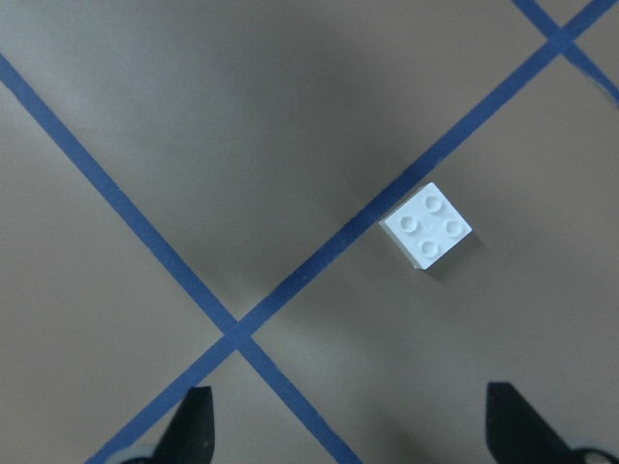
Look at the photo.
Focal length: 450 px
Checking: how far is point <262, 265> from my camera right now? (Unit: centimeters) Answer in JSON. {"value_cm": 24.2}
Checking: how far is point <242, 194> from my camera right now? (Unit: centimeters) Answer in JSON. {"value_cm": 24.3}
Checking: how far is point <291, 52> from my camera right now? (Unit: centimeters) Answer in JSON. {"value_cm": 24.7}
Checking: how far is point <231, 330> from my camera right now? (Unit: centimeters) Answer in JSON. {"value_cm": 24.1}
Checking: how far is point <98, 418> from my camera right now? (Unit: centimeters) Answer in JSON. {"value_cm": 23.8}
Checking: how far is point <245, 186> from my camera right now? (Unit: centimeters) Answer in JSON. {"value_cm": 24.3}
